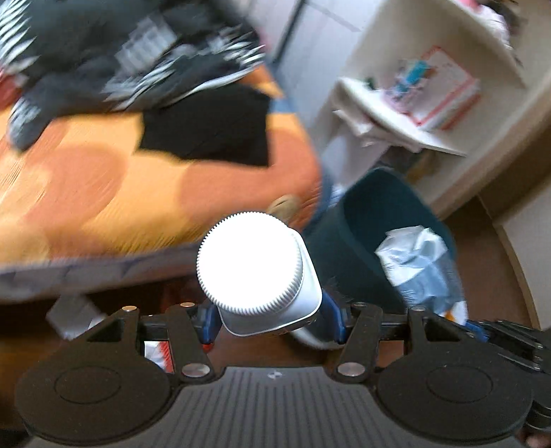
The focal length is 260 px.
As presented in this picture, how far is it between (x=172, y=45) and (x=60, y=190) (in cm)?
32.7

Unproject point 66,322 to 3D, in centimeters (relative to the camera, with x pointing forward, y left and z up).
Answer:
(49.5, 54.6, -25.4)

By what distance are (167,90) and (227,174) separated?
186mm

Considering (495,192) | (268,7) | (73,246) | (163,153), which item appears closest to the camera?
(73,246)

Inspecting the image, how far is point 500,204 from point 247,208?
2.113 m

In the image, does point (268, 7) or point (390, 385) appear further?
point (268, 7)

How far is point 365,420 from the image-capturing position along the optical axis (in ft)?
0.136

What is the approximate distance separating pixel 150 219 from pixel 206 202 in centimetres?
8.4

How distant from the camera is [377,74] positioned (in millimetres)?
727

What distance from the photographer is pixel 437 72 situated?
65.4 centimetres

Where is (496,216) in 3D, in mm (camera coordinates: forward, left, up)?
(1545, -1743, 70)

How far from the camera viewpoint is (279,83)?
584 millimetres

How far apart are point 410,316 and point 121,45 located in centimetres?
54.7

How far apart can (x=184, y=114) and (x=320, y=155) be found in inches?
27.38

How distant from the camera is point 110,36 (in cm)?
31.7

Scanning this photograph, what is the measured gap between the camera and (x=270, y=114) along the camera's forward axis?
0.499 metres

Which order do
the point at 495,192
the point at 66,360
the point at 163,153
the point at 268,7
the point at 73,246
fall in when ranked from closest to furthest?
the point at 66,360 < the point at 73,246 < the point at 163,153 < the point at 268,7 < the point at 495,192

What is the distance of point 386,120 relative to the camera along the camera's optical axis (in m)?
0.657

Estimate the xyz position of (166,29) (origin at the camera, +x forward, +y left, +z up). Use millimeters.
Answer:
(366, 203, 365)

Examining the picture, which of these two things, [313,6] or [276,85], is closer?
[276,85]

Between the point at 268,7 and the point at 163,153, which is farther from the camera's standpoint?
the point at 268,7

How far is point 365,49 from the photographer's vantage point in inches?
24.89

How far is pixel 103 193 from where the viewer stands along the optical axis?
12.33 inches
